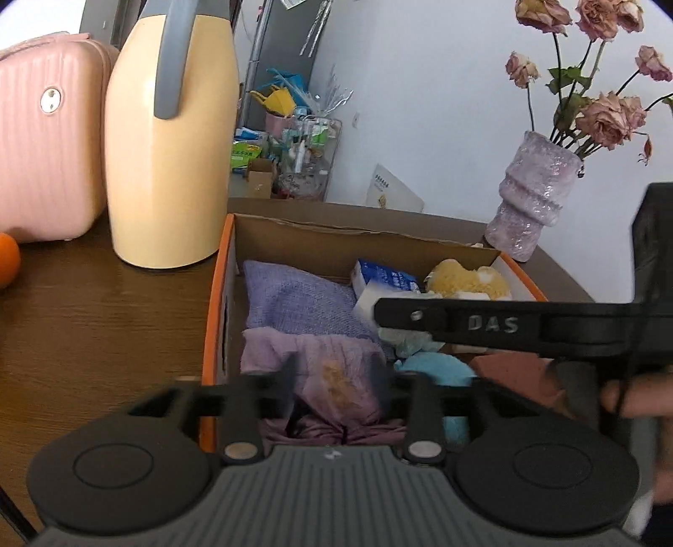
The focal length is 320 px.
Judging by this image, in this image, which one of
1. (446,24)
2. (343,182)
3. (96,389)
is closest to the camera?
(96,389)

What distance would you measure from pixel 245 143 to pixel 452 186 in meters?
1.95

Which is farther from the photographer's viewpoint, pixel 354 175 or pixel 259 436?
pixel 354 175

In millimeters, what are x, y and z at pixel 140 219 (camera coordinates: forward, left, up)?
(254, 184, 59)

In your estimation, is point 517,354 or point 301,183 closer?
point 517,354

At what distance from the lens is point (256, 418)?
7.0 centimetres

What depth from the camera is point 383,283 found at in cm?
30.4

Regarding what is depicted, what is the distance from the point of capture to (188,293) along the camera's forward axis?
27.8 centimetres

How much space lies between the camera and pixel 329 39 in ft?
6.61

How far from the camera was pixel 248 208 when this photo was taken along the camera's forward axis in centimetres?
43.5

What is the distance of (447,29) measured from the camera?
897 millimetres

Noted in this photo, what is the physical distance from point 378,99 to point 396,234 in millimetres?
1428

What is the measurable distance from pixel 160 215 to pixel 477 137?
38.57 inches

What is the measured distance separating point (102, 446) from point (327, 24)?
2.98 meters

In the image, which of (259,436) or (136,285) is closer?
(259,436)

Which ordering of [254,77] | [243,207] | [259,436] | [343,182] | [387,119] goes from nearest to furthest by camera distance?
[259,436] < [243,207] < [387,119] < [343,182] < [254,77]

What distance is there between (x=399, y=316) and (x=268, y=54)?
2.89 m

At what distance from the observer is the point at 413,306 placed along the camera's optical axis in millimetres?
168

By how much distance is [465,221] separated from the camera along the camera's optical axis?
625 mm

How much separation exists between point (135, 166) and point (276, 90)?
7.971 ft

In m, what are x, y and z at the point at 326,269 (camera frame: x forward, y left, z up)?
(0.324, 0.008, 0.012)

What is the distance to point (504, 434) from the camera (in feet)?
0.19

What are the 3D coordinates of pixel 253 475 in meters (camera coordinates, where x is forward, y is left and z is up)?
(0.049, 0.015, -0.036)
